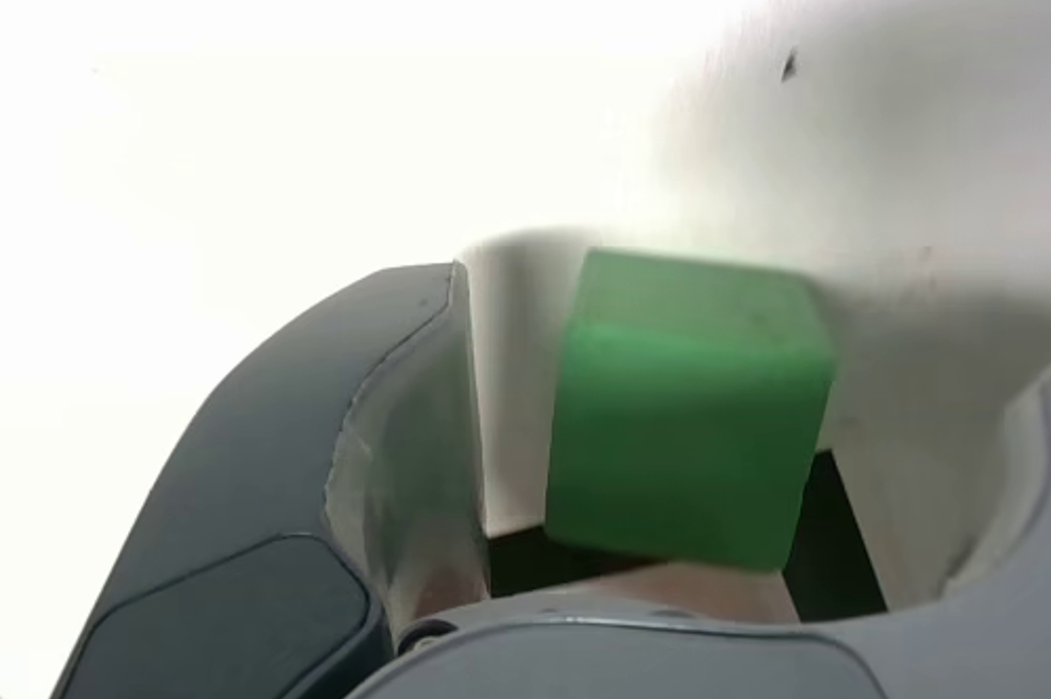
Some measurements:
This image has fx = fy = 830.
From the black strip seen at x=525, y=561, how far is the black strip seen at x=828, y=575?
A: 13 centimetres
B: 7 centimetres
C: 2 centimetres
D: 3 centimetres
B
